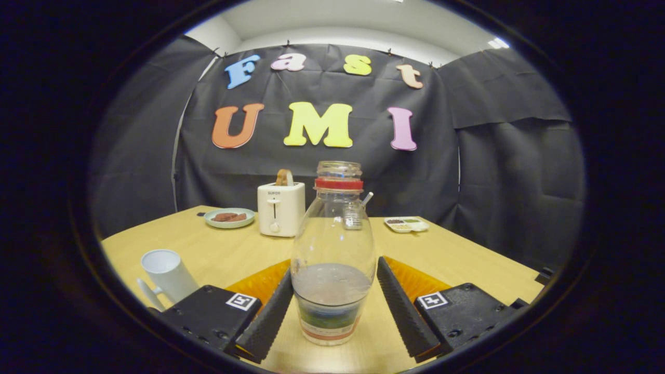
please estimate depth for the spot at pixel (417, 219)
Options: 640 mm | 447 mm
640 mm
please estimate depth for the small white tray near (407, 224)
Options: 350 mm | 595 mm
595 mm
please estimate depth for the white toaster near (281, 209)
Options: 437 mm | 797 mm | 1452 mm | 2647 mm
437 mm
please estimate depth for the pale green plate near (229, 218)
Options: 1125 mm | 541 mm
541 mm
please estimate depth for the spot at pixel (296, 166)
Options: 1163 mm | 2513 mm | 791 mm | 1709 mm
791 mm
